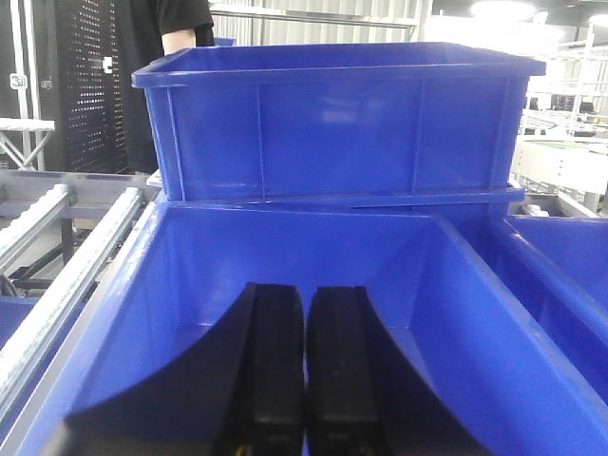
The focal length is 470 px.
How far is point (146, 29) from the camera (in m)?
1.197
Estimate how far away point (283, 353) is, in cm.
9.1
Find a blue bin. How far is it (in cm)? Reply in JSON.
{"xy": [258, 123], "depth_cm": 54.1}
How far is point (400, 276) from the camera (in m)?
0.593
